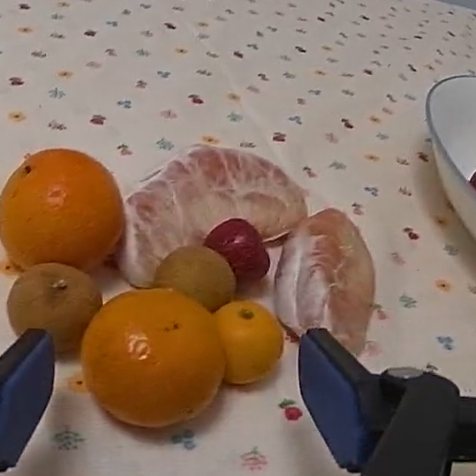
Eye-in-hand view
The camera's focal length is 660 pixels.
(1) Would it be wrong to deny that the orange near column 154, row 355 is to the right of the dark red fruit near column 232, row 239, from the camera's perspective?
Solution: no
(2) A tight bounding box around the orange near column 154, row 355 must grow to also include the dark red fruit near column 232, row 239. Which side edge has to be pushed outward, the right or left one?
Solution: right
